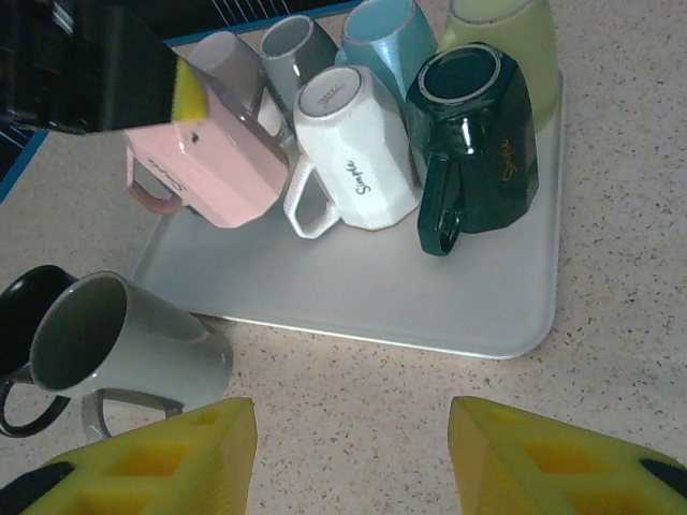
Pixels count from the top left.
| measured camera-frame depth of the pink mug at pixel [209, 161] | 10 inches |
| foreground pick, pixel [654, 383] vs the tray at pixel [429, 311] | pixel [654, 383] |
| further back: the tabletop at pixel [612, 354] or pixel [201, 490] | the tabletop at pixel [612, 354] |
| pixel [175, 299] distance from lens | 16 inches |
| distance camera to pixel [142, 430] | 3 inches |
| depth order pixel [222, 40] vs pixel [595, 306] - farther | pixel [222, 40] |
